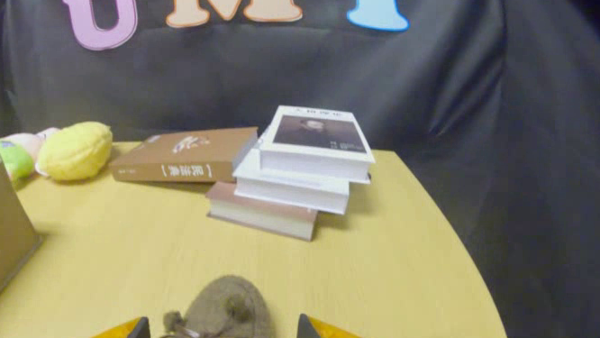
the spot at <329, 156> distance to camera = 16.3 in
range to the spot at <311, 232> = 14.9 in
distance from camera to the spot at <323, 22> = 28.1 in
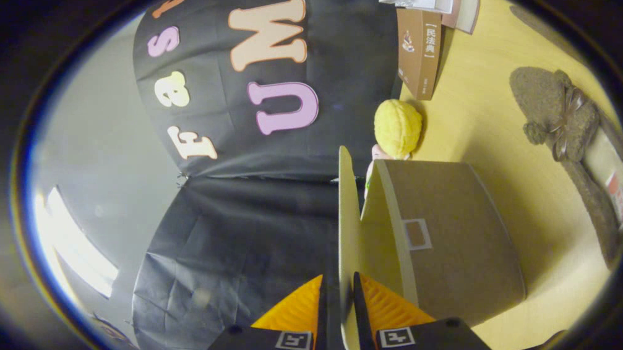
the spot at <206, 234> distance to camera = 36.0 in
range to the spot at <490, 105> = 8.1 in
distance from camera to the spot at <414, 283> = 5.4 in
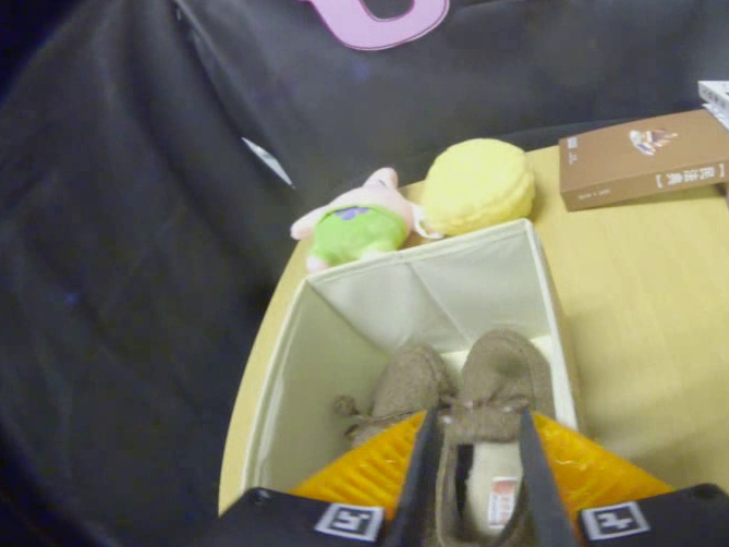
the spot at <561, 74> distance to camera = 21.6 in
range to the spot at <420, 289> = 11.3 in
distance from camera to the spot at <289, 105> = 31.5 in
